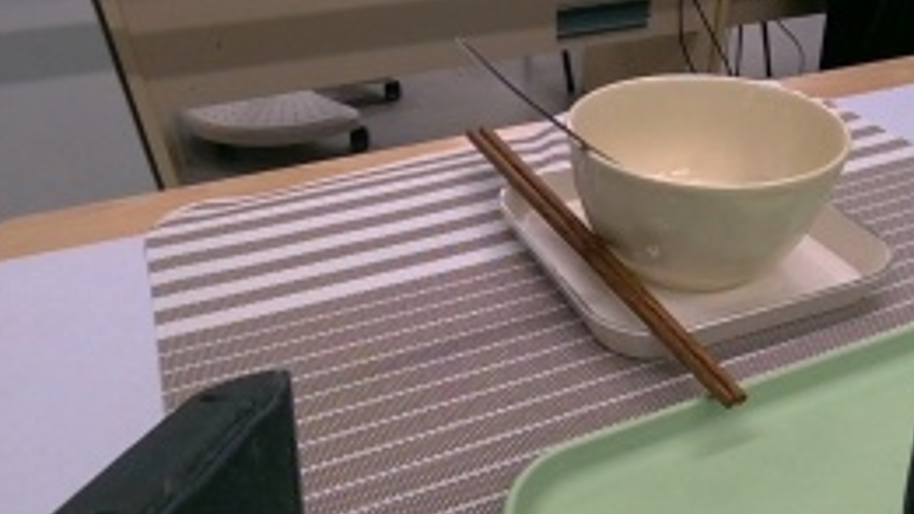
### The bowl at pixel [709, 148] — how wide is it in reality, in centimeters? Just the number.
10.1

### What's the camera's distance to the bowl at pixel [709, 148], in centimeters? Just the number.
37.8

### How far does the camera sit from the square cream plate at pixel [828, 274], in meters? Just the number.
0.351

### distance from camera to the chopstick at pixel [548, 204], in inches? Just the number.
14.3

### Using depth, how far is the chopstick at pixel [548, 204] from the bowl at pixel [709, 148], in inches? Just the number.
3.5

